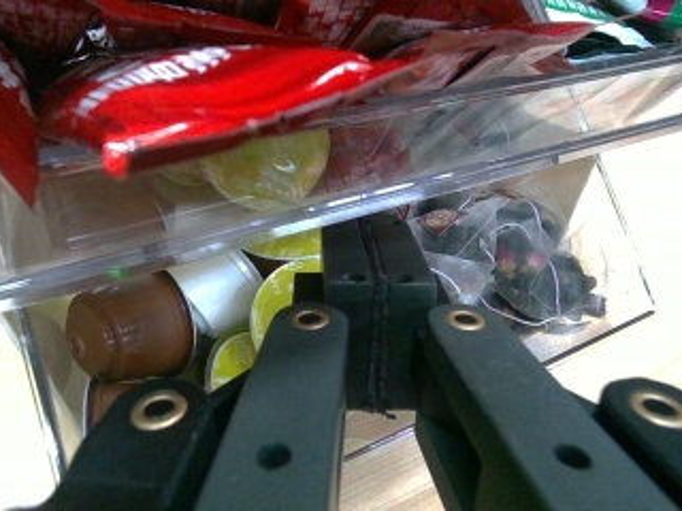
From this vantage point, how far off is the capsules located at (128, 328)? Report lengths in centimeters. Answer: about 17.0 centimeters
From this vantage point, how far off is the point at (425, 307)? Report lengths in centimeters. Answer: about 8.6 centimeters
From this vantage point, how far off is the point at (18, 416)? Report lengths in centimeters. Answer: about 22.4 centimeters
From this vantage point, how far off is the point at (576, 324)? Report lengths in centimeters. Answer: about 23.2 centimeters
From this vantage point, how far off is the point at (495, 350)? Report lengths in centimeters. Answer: about 7.1 centimeters
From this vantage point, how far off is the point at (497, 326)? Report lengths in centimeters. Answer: about 7.8 centimeters
